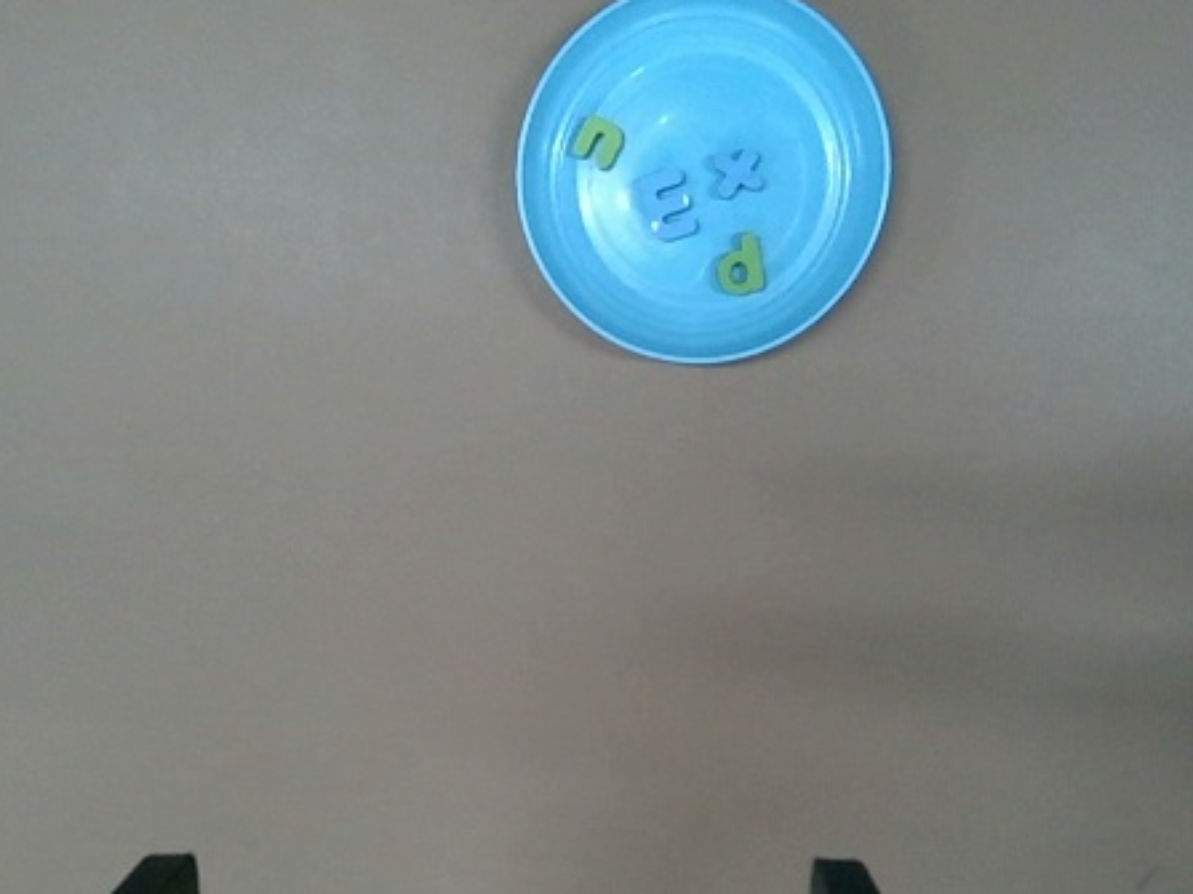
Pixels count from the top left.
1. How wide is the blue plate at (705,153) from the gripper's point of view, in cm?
Looks like 19.8cm.
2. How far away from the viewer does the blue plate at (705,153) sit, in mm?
I'd say 568mm.
